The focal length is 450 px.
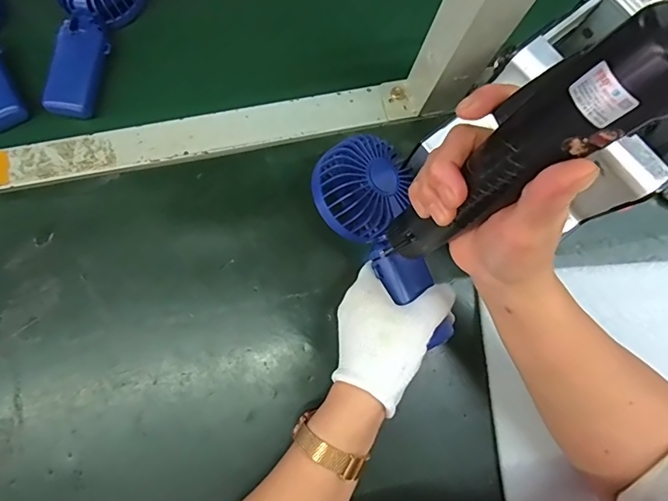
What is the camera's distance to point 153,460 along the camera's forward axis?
14.82 inches

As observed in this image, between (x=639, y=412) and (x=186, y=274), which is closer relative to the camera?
(x=639, y=412)

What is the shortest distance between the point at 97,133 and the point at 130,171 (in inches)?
2.03

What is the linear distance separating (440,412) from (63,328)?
13.27 inches

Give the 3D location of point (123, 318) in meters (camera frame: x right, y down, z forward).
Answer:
(-0.185, 0.060, 0.388)

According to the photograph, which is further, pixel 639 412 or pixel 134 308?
pixel 134 308

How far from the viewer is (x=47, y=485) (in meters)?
0.362

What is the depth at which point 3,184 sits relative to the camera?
1.284ft

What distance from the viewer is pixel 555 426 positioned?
35.3 cm

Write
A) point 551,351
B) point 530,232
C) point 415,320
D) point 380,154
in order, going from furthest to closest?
point 380,154 → point 415,320 → point 551,351 → point 530,232

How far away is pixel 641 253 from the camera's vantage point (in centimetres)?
44.6

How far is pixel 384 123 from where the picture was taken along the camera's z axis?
1.447 ft

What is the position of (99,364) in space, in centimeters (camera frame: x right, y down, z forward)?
(-20.3, 9.8, 37.9)

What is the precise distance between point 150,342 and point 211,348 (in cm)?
5.4

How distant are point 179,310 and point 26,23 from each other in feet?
1.114

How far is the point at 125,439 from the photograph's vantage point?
37.6cm

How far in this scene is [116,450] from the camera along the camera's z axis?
37.4cm

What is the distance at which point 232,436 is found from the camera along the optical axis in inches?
15.15

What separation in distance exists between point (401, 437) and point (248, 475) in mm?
135

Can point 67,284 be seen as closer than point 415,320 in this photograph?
No

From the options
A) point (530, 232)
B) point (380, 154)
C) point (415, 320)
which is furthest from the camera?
point (380, 154)

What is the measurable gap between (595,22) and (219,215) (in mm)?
331

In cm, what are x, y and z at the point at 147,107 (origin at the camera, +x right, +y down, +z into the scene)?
(-19.3, -14.8, 45.2)
